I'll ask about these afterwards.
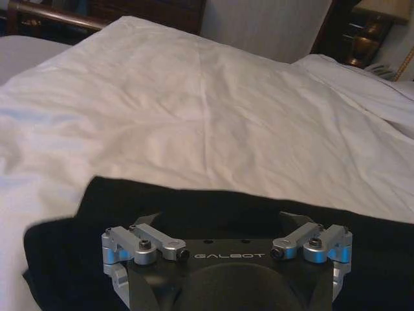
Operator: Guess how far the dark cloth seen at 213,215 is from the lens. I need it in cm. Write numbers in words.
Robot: Twenty-five centimetres.
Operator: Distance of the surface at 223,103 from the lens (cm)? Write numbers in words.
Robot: Sixty-two centimetres.
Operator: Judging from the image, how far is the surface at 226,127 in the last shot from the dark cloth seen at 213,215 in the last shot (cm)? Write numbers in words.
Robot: Twenty-seven centimetres.
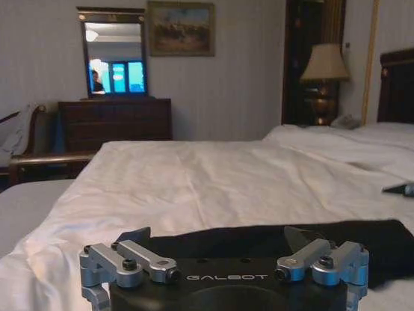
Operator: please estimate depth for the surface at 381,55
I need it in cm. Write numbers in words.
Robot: Two hundred twenty-nine centimetres.
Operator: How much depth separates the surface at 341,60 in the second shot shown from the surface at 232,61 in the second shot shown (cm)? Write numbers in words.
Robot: One hundred eighteen centimetres.
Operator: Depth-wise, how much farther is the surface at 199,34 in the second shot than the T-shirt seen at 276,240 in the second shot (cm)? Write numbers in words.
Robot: Three hundred eleven centimetres.
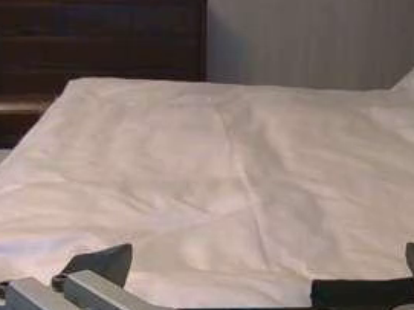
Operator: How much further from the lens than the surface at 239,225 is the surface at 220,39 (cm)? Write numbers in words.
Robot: Three hundred two centimetres.
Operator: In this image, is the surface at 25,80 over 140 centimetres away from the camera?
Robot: Yes.
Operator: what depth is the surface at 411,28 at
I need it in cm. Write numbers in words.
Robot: Three hundred eighty-nine centimetres.
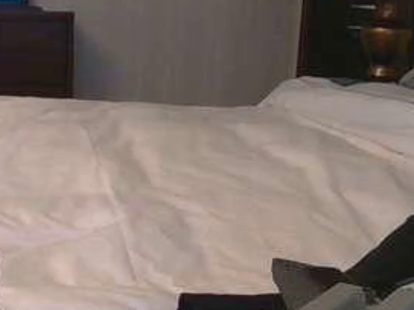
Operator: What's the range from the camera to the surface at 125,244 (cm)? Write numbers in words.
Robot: Seventy-three centimetres.
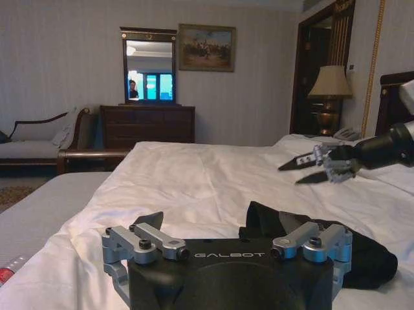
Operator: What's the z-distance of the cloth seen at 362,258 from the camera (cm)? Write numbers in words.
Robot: Forty-six centimetres.
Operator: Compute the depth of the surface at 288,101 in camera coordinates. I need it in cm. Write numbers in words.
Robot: Three hundred ninety-six centimetres.
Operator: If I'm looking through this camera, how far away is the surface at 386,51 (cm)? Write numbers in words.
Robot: Two hundred twenty-four centimetres.
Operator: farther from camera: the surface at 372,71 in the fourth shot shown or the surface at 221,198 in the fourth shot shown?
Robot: The surface at 372,71 in the fourth shot shown.
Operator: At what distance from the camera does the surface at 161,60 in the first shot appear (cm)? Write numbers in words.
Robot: Eighty centimetres.
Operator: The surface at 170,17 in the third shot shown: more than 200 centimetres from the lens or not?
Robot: Yes.
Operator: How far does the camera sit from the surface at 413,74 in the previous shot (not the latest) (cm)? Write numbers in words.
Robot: Two hundred sixty-three centimetres.
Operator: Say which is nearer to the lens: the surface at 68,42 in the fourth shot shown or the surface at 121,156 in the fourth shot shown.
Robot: The surface at 121,156 in the fourth shot shown.
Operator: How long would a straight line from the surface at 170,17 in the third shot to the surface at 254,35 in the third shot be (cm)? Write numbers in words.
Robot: Seventy-six centimetres.
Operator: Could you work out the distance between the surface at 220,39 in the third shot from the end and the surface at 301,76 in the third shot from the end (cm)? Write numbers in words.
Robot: Fifty-nine centimetres.
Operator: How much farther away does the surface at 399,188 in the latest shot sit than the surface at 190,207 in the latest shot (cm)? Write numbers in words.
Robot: Nineteen centimetres.
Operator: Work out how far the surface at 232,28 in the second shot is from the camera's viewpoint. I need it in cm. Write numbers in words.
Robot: Three hundred seventy-four centimetres.
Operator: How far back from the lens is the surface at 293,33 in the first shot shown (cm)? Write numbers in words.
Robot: Three hundred thirty-one centimetres.
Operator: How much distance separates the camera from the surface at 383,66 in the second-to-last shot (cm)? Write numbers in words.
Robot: Two hundred eighty-eight centimetres.
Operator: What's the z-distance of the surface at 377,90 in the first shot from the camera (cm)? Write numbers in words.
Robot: One hundred two centimetres.
